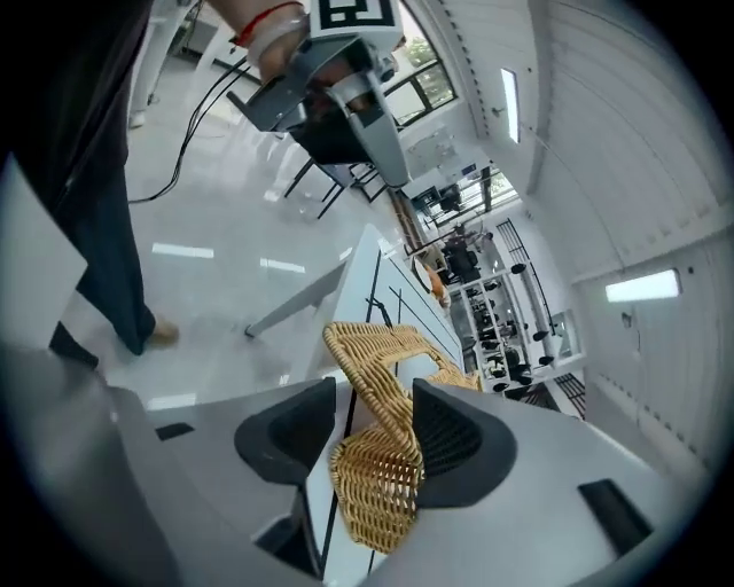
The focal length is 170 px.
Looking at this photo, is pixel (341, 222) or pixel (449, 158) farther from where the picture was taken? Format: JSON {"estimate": "pixel (449, 158)"}
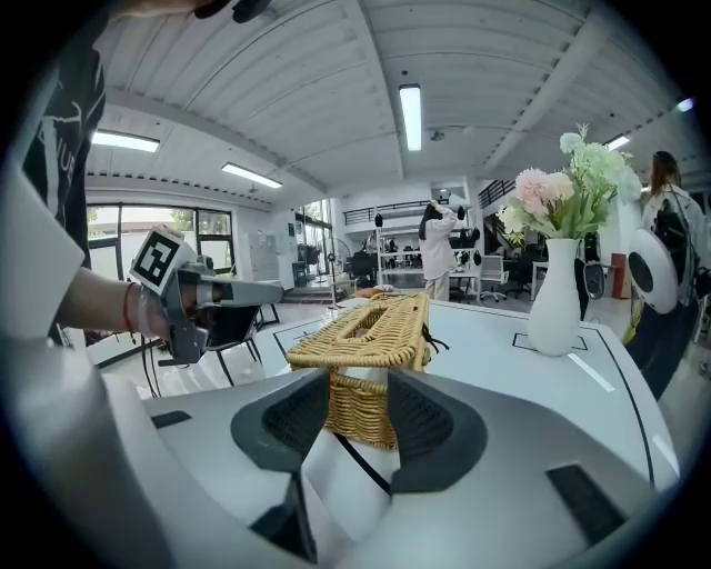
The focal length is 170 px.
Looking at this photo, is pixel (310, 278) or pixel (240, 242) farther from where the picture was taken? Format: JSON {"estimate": "pixel (310, 278)"}
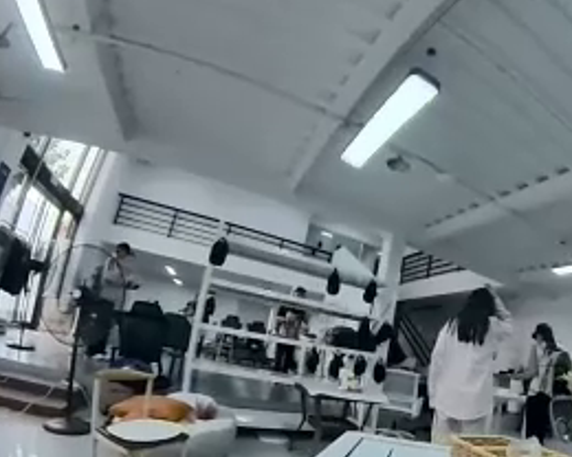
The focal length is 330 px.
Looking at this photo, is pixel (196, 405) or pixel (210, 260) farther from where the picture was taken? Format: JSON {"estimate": "pixel (210, 260)"}
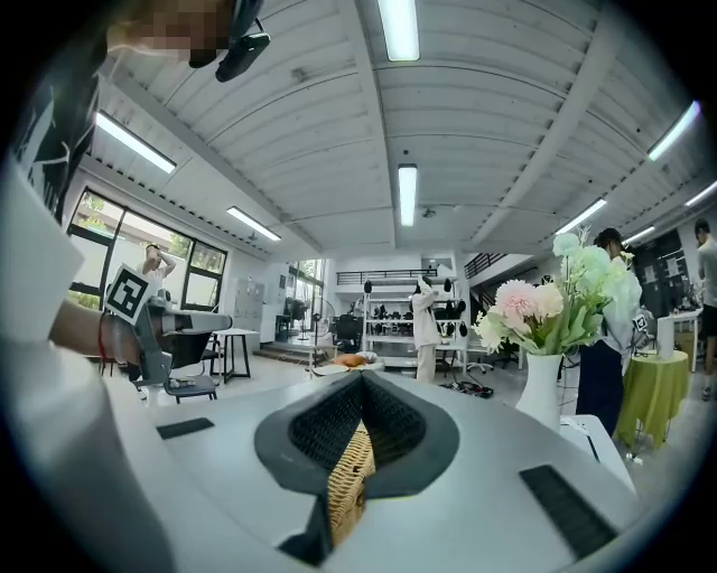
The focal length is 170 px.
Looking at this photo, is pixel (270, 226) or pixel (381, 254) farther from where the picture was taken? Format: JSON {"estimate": "pixel (381, 254)"}
